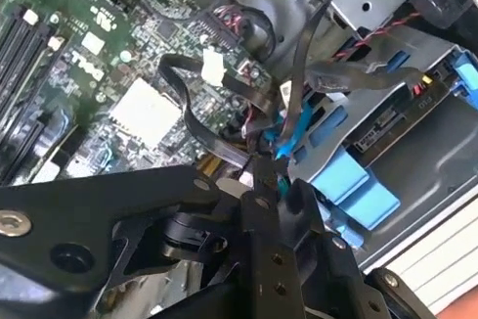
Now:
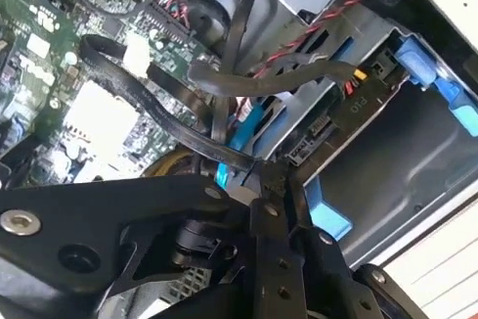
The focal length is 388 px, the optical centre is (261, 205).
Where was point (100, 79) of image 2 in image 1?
[148, 77]
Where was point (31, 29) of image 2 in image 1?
[89, 28]
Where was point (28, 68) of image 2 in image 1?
[79, 64]
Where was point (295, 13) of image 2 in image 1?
[355, 29]
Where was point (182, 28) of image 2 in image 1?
[232, 35]
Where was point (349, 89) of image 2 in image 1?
[417, 90]
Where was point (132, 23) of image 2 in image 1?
[185, 28]
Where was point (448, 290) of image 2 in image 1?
[432, 278]
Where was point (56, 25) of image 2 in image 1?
[113, 26]
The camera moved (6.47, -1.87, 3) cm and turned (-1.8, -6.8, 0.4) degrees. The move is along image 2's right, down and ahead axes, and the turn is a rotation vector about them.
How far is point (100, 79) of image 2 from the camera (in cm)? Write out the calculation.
Same point in image 1: (148, 77)
Lens distortion: small
Corrected for the turn = (148, 77) rotated by (1.8, 6.8, -0.4) degrees = (195, 68)
Parallax in x = 195 − 100 = 95 px
Pixels from centre = 195 − 261 = -66 px
Depth = (focal length × move right − pixels from centre × move ahead) / parallax = (388 × 6.47 − (-66) × 3) / 95 = (2510.36 − (-198)) / 95 = 2708.36 / 95 = 28.5 cm
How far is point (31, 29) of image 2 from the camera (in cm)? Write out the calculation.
Same point in image 1: (89, 28)
Lens distortion: small
Corrected for the turn = (89, 28) rotated by (1.8, 6.8, -0.4) degrees = (138, 22)
Parallax in x = 138 − 31 = 107 px
Pixels from centre = 138 − 261 = -123 px
Depth = (focal length × move right − pixels from centre × move ahead) / parallax = (388 × 6.47 − (-123) × 3) / 107 = (2510.36 − (-369)) / 107 = 2879.36 / 107 = 26.9 cm
